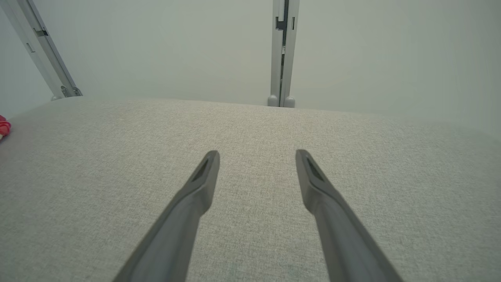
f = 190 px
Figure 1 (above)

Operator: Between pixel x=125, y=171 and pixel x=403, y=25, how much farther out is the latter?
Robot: Roughly 0.289 m.
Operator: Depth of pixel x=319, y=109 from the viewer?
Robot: Roughly 0.748 m.
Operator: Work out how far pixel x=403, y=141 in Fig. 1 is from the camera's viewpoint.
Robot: Roughly 0.301 m.
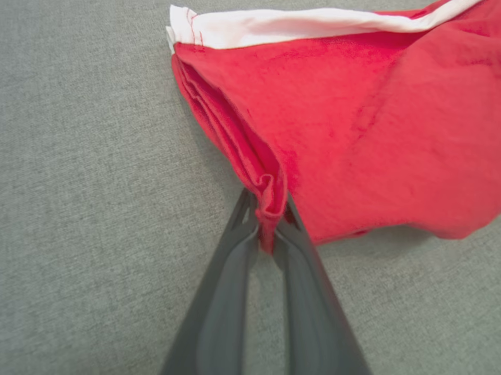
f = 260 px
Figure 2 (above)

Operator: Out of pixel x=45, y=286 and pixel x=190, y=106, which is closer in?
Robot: Pixel x=45, y=286.
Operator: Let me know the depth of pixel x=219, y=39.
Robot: Roughly 0.159 m.
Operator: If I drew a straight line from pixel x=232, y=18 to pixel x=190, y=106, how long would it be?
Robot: Roughly 0.069 m.
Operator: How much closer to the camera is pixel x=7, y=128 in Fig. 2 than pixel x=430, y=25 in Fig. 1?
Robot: 0.390 m.
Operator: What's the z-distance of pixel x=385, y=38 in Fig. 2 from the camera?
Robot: Roughly 0.174 m.
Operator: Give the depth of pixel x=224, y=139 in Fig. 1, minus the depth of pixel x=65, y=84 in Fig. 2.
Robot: 0.153 m.
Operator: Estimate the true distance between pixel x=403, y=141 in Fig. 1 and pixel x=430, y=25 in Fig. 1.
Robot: Roughly 0.486 m.
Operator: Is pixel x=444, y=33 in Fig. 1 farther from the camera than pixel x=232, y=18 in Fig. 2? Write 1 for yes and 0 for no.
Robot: 1
